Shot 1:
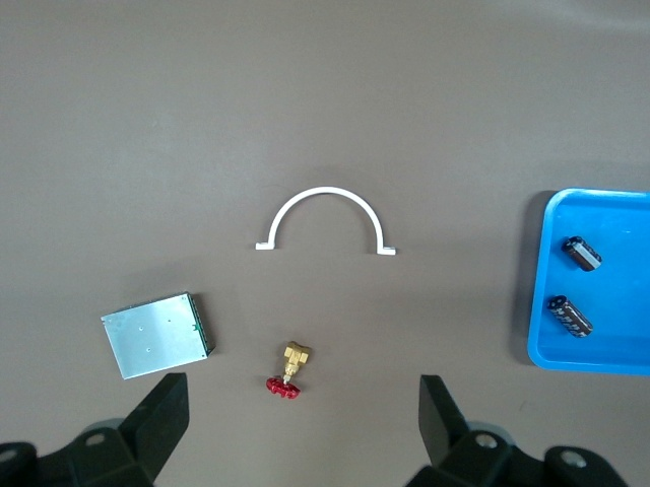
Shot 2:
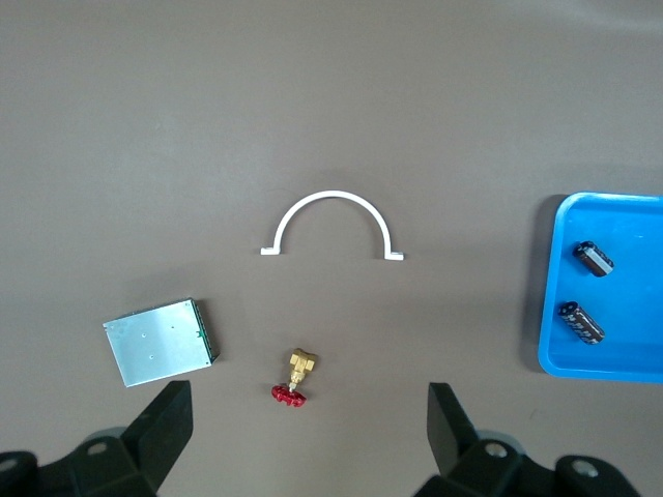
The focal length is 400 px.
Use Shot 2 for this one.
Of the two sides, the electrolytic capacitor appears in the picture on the right.
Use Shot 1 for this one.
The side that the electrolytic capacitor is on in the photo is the right.
